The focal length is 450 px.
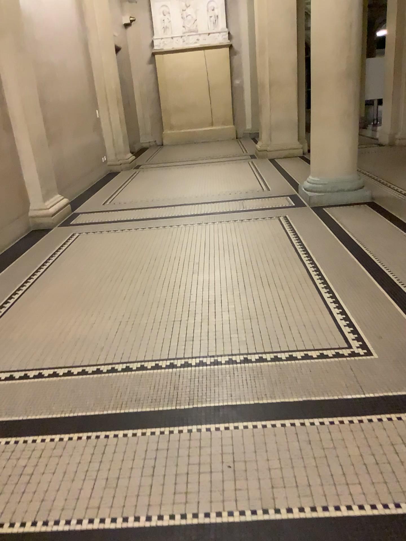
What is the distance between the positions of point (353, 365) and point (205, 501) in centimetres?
105

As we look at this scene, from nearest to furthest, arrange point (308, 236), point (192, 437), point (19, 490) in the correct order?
point (19, 490) → point (192, 437) → point (308, 236)

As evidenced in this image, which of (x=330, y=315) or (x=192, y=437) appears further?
(x=330, y=315)

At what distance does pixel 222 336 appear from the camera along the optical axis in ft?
8.65

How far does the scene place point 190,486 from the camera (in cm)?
164

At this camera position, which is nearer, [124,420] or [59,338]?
[124,420]

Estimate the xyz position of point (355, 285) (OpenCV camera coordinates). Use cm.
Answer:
(106, 14, 311)

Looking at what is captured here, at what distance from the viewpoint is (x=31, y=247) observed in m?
4.70

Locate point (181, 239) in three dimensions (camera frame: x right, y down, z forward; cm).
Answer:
(-20, -26, 450)

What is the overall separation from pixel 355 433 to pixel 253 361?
67 centimetres

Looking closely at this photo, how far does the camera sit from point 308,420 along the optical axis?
1899 millimetres

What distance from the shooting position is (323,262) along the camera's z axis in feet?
11.7

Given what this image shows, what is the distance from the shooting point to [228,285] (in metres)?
3.31

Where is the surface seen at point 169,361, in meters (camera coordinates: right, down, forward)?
(-0.18, 0.52, 2.43)

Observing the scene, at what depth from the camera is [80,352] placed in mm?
2602

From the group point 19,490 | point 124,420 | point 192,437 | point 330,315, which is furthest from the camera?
point 330,315

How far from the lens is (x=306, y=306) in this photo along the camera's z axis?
288 centimetres

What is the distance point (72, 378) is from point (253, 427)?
1.02 meters

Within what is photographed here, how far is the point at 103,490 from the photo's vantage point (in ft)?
5.43

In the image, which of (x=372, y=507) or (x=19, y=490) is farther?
(x=19, y=490)

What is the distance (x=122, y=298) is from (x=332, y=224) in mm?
2362

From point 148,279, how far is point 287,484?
2202 mm

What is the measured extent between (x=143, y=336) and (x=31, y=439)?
93 centimetres
